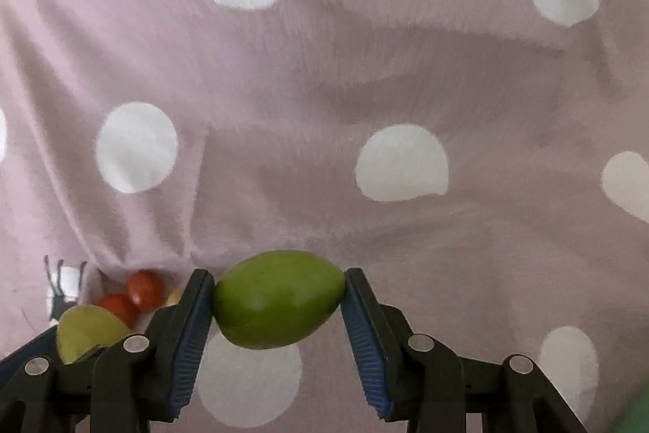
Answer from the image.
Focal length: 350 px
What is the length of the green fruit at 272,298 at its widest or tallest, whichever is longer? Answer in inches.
Approx. 1.7 inches.

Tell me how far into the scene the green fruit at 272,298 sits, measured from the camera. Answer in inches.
Approx. 4.0 inches.

